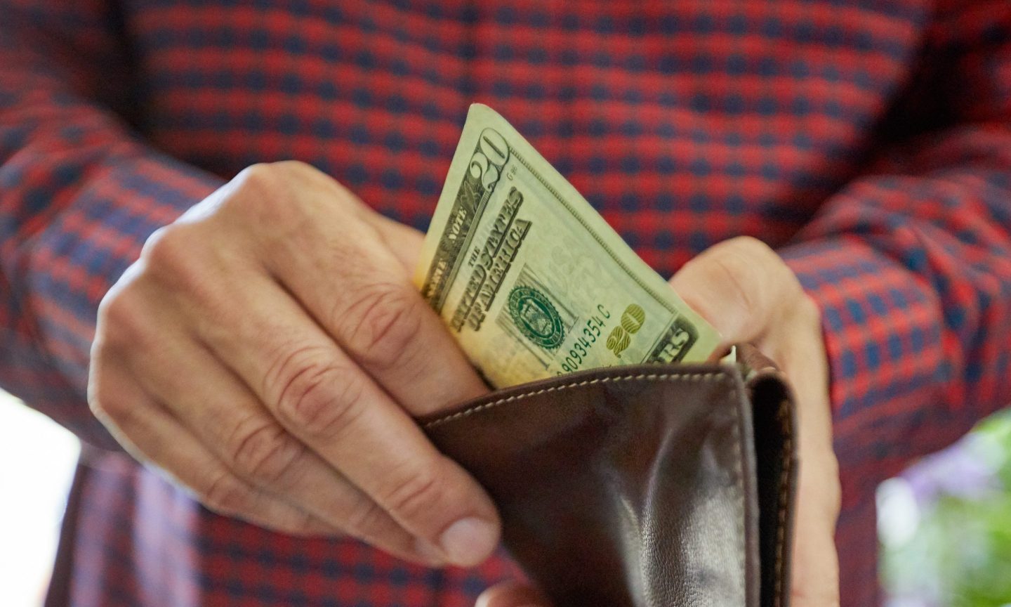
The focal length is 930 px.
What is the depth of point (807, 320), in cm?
30.6
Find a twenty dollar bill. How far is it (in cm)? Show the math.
Location: (542, 271)
Edge pixels: (445, 186), (703, 359)
Size in the image = √((703 − 445)² + (359 − 186)²) = 311 px
Real size ≈ 8.2 cm
Depth = focal length × real size / size in the image = 930 × 8.2 / 311 = 24.5 cm
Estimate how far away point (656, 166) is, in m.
0.36
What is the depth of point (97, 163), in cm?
32.9
